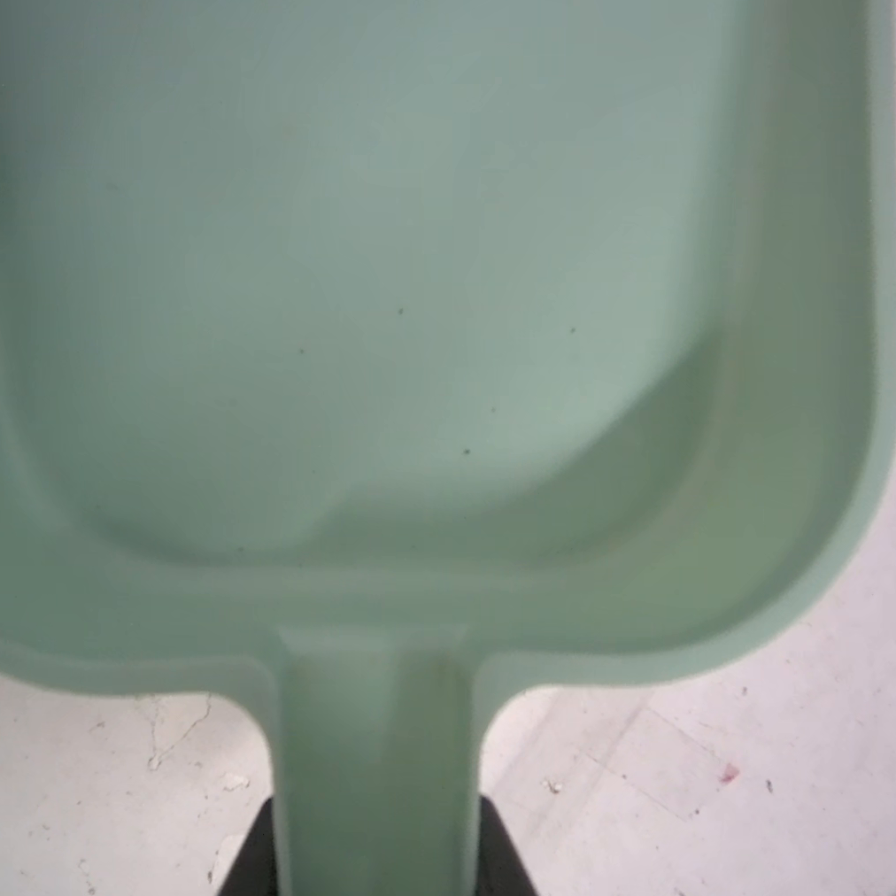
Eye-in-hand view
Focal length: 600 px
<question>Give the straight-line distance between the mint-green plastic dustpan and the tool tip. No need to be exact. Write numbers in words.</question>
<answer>Seventy-three millimetres</answer>
